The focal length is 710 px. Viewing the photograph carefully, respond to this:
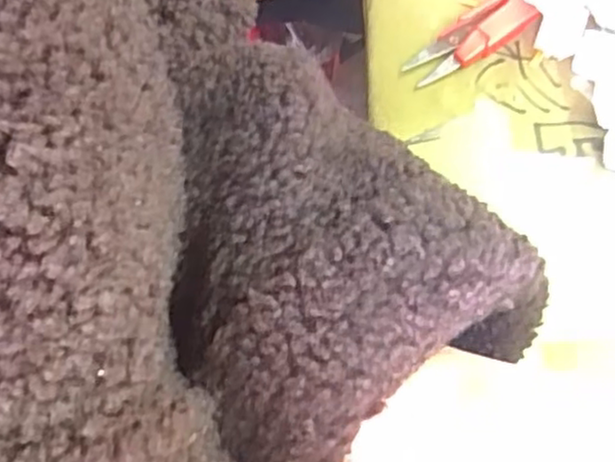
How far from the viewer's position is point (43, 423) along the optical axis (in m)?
0.133

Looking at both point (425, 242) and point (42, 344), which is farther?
point (425, 242)

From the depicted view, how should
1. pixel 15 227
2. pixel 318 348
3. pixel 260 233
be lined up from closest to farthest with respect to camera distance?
pixel 15 227
pixel 318 348
pixel 260 233

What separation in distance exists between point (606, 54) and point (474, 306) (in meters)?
0.209

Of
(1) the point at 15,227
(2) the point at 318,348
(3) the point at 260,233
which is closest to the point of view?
(1) the point at 15,227

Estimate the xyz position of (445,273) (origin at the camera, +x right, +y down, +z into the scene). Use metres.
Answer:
(0.039, 0.012, 0.195)

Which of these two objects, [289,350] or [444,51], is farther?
[444,51]

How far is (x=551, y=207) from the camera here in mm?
315

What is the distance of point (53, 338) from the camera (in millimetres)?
133

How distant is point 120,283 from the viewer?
0.483 feet

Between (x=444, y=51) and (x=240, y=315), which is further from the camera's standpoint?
(x=444, y=51)

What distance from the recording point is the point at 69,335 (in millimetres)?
136

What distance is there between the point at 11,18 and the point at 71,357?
0.200 feet

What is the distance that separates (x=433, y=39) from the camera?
0.349 m

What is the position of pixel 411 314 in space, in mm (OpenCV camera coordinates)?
(28, 22, 189)

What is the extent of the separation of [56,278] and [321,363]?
7.7 cm

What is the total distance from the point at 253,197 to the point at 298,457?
74 millimetres

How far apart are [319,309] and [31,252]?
8.4 cm

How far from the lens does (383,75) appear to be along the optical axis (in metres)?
0.345

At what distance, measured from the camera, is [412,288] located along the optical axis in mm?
190

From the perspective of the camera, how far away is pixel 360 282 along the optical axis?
0.629ft

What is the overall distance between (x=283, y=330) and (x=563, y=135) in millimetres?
200

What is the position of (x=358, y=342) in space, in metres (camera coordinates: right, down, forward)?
(0.014, 0.029, 0.186)
